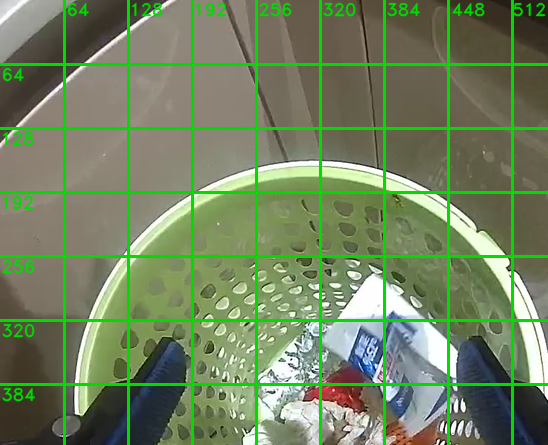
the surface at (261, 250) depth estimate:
12.6 inches.
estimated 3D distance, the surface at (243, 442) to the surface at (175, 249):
8.9 inches.
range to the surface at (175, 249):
10.9 inches.
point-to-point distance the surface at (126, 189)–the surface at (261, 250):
4.4 inches.
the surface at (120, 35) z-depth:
8.3 inches.
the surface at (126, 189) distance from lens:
11.3 inches.
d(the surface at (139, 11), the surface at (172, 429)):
11.5 inches.
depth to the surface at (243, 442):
14.7 inches.
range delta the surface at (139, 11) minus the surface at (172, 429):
-3.1 inches.
